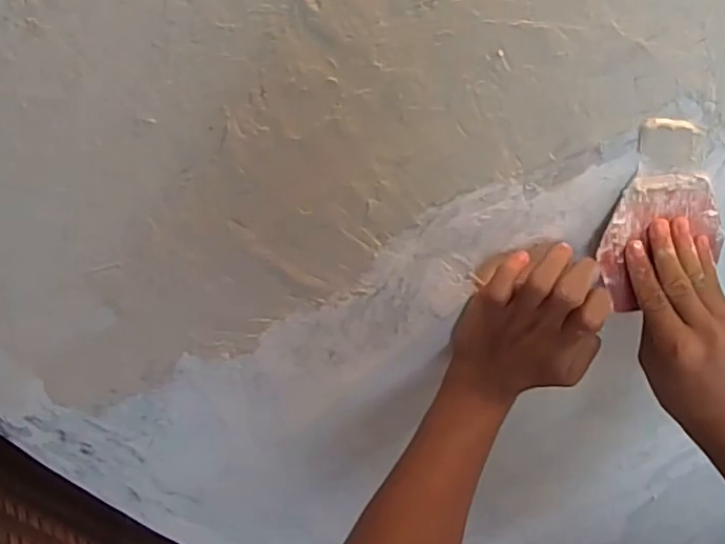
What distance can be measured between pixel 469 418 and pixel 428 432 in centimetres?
3.0

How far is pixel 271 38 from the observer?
0.32m

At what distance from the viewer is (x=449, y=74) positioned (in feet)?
1.11

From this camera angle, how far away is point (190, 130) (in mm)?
347

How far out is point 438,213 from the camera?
0.40 meters

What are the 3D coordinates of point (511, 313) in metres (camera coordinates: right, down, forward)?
(0.100, 0.028, 0.430)

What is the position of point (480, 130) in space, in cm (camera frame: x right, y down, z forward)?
(6.8, -8.2, 36.4)

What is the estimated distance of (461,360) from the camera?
46.4 centimetres

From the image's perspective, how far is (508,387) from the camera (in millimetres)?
447

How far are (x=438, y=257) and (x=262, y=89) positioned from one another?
167 mm

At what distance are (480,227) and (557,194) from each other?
5.5 cm

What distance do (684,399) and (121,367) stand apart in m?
0.41

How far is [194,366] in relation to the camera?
482mm

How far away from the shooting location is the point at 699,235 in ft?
1.36

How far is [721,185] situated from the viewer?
407mm

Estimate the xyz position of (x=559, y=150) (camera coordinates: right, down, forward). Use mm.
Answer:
(120, -74, 378)
